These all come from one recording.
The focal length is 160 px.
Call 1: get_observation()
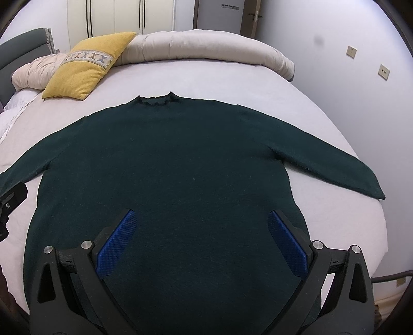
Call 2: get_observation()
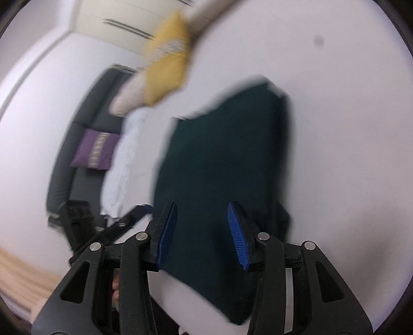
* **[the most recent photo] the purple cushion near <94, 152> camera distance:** 110 cm
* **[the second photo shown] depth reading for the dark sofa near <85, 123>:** 127 cm
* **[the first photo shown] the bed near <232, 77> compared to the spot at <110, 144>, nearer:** the spot at <110, 144>
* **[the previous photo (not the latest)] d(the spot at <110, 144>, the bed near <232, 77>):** 55 cm
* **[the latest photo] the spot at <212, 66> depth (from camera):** 37 cm
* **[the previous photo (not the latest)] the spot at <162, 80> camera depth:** 53 cm
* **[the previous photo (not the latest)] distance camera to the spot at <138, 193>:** 23 cm
